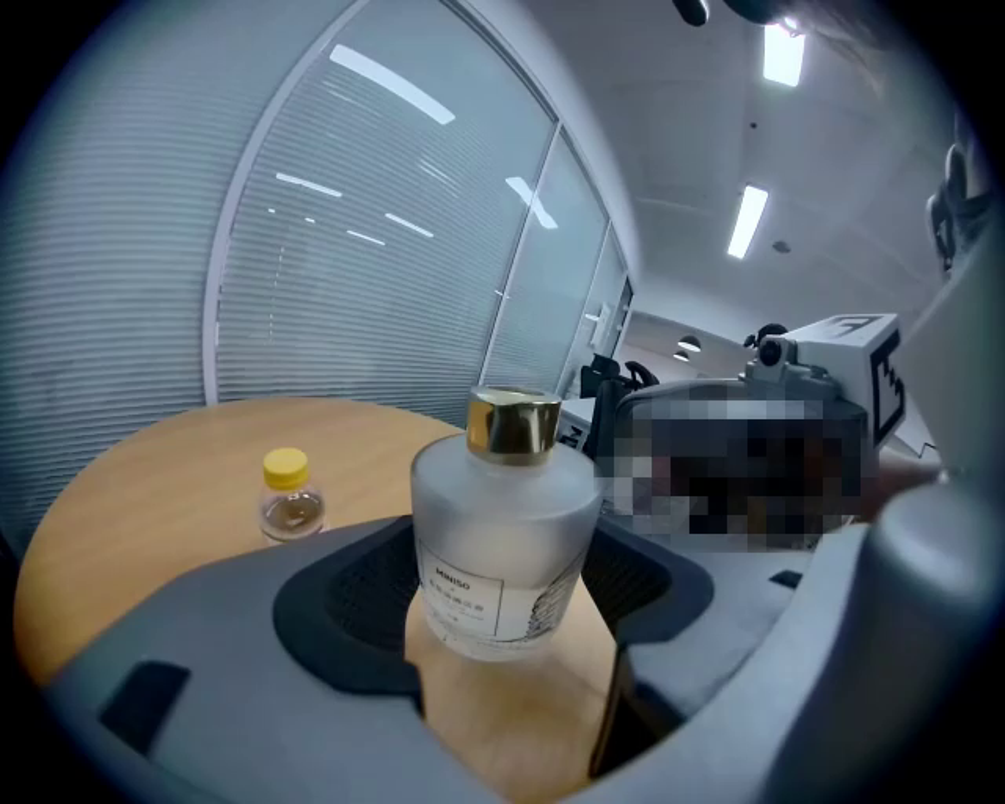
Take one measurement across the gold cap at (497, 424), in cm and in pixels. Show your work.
Physical size ~ 2.4 cm
Edges: (467, 420), (554, 432)
Apparent size = sqrt((554 - 467)**2 + (432 - 420)**2) = 88 px
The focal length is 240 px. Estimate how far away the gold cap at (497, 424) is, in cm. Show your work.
Distance from the camera = focal length * physical size / apparent size = 240 * 2.4 / 88 = 6.5 cm
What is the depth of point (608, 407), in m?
0.71
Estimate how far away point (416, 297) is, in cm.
79.7
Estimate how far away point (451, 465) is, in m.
0.07
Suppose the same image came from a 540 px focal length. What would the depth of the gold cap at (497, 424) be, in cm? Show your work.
Distance from the camera = focal length * physical size / apparent size = 540 * 2.4 / 88 = 14.7 cm
